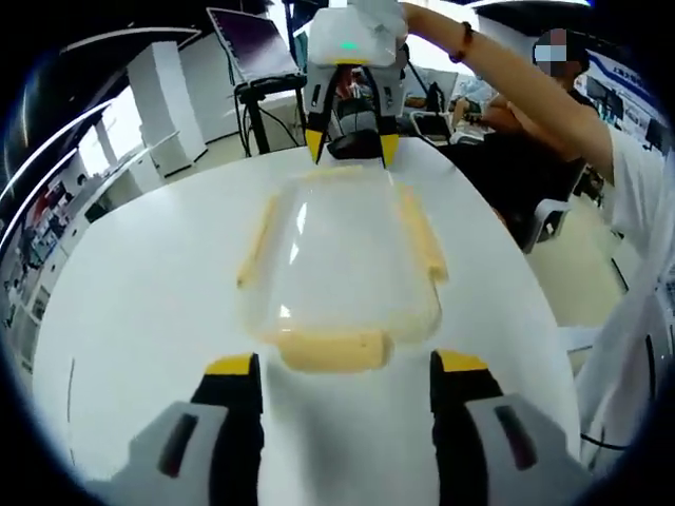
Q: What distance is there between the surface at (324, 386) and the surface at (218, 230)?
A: ~0.208 m.
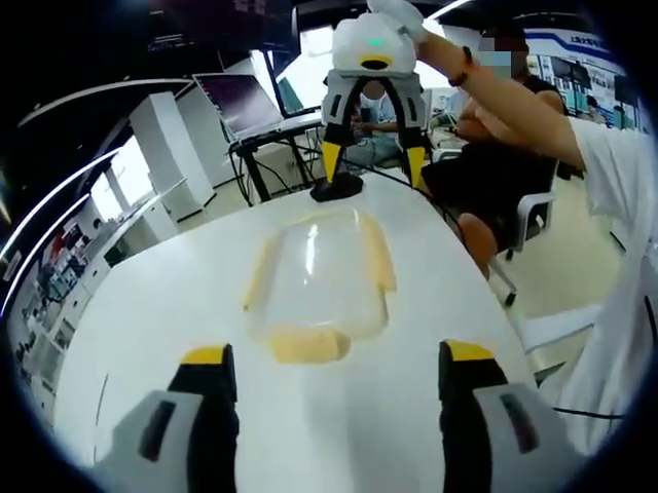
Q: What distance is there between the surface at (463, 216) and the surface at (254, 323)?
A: ~0.623 m.
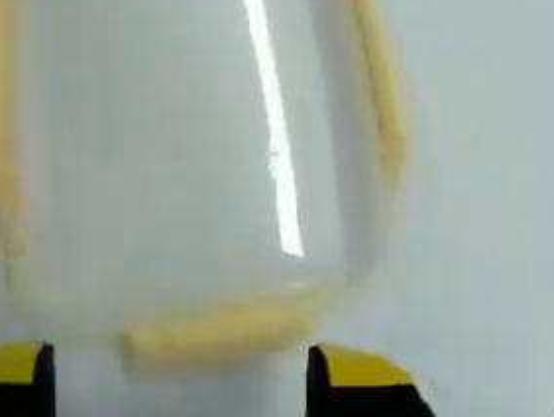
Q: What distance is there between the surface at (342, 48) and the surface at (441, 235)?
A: ~0.092 m.
